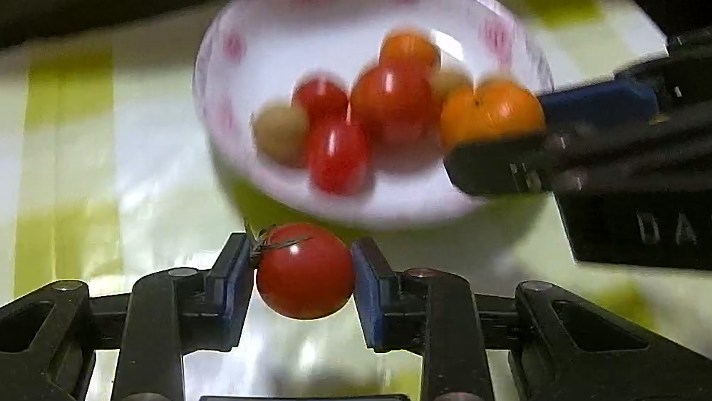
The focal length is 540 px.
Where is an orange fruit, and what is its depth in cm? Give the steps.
Location: (404, 44)
Edge pixels: (382, 45), (439, 50)
Size in the image = sqrt((439 - 382)^2 + (50 - 45)^2) = 57 px
Physical size: about 3.0 cm
Depth = focal length * physical size / size in the image = 540 * 3.0 / 57 = 28.4 cm
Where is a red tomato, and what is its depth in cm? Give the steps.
Location: (305, 276)
Edge pixels: (298, 318), (314, 224)
Size in the image = sqrt((314 - 298)^2 + (318 - 224)^2) = 95 px
Physical size: about 2.5 cm
Depth = focal length * physical size / size in the image = 540 * 2.5 / 95 = 14.2 cm
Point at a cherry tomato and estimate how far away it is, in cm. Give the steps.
Location: (392, 99)
Edge pixels: (351, 108), (436, 100)
Size in the image = sqrt((436 - 351)^2 + (108 - 100)^2) = 85 px
Physical size: about 3.9 cm
Depth = focal length * physical size / size in the image = 540 * 3.9 / 85 = 24.8 cm
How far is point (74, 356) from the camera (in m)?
0.076
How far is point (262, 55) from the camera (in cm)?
28.6
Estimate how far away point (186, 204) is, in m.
0.237
